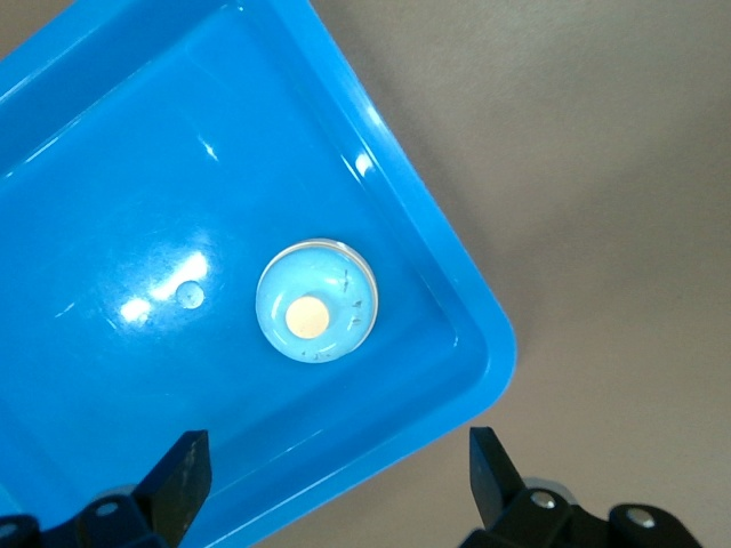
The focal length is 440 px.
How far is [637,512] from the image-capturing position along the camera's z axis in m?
0.10

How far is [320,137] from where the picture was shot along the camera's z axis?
23.3cm

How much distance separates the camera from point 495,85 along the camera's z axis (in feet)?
0.75

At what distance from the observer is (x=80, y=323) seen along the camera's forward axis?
254 millimetres

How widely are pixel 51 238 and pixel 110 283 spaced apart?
4.0cm

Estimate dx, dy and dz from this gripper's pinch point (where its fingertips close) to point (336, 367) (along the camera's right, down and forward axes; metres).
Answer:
(-0.007, -0.007, 0.092)

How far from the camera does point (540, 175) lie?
236 mm

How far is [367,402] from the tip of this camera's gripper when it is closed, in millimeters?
97

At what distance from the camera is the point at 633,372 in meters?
0.25

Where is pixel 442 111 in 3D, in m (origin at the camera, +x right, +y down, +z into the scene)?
(0.039, -0.086, 0.231)

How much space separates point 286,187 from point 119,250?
10.1cm

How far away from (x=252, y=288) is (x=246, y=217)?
0.04m

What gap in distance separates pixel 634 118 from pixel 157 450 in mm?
331

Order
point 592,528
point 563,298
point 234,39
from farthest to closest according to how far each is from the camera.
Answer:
point 563,298 > point 234,39 > point 592,528

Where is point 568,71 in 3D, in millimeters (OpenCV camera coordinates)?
(103, -106, 226)

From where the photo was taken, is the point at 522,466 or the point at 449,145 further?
the point at 522,466

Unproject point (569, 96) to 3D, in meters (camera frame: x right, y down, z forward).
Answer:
(0.105, -0.094, 0.228)

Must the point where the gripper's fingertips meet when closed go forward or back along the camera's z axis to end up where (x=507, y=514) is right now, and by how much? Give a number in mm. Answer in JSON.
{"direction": "back", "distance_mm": 65}

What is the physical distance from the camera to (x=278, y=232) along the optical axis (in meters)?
0.24

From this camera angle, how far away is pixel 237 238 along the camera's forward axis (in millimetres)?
243

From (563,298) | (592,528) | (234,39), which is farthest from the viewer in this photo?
(563,298)

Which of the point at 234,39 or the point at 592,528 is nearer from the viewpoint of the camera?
the point at 592,528

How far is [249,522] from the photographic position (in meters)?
0.24

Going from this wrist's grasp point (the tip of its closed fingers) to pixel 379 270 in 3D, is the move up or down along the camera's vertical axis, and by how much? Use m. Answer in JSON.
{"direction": "up", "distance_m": 0.063}

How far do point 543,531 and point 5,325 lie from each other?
0.30 metres

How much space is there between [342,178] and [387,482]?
7.25 inches

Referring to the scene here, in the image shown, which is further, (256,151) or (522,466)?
(522,466)
